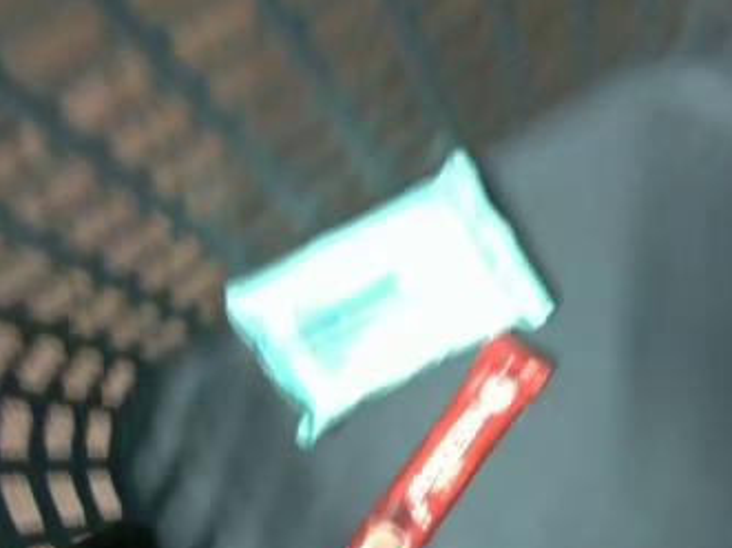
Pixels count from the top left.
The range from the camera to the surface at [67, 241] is 27.1 centimetres.
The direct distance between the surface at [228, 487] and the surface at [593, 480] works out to 16.8 centimetres.
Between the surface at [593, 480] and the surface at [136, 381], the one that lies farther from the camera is the surface at [136, 381].
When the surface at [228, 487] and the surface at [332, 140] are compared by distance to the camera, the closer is the surface at [332, 140].
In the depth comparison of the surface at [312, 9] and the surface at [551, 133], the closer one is the surface at [312, 9].
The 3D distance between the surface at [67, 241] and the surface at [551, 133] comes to 21.5 centimetres.
